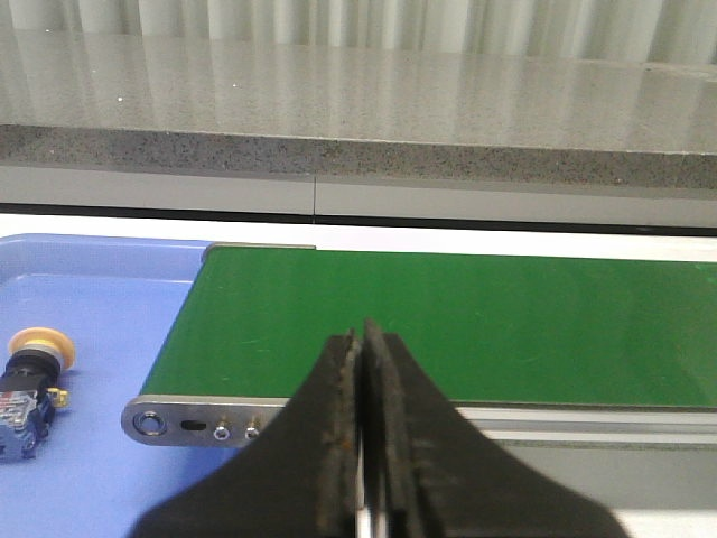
[request] Which of the point at x=221, y=34 and the point at x=549, y=241 is at the greater distance from the camera?
[reply] the point at x=221, y=34
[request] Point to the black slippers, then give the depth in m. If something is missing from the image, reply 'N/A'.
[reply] N/A
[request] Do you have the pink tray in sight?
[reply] no
[request] Find the green conveyor belt and give the pixel. If something is missing from the image, reply 'N/A'.
[reply] x=448, y=325
